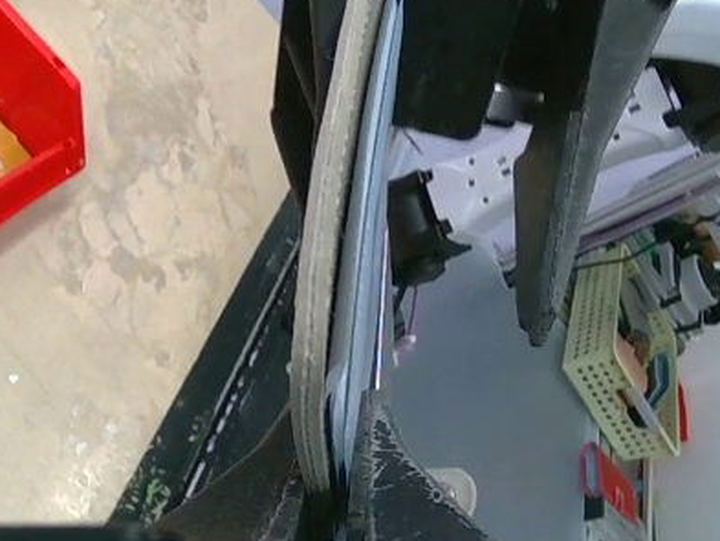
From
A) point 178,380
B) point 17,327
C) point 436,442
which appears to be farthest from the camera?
point 436,442

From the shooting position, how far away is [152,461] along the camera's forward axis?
482mm

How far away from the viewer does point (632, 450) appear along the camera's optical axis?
100.3 centimetres

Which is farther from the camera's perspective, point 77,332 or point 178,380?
point 178,380

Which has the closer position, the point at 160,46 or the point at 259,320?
the point at 259,320

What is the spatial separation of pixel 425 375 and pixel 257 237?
23.5 cm

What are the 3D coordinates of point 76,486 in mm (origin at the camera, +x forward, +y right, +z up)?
(436, -173, -132)

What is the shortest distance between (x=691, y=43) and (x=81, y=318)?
0.42 m

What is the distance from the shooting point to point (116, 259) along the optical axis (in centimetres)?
52.4

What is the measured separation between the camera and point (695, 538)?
2772mm

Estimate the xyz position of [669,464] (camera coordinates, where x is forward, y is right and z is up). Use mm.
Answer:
(3109, 1385, -868)

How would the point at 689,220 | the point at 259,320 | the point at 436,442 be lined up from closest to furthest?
the point at 259,320 → the point at 436,442 → the point at 689,220

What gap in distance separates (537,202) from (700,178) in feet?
2.51

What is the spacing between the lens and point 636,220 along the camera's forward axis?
0.89 meters

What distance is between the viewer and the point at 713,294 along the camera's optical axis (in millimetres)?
1480

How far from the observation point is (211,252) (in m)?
0.60

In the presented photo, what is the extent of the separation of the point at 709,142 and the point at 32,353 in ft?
1.55

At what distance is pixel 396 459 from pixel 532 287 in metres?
0.06

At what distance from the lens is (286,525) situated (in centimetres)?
8.0

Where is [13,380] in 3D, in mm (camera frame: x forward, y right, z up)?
(434, -210, -67)

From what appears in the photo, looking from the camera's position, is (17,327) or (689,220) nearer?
(17,327)

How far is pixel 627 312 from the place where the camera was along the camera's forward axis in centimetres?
111.1

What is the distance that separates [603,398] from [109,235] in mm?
721
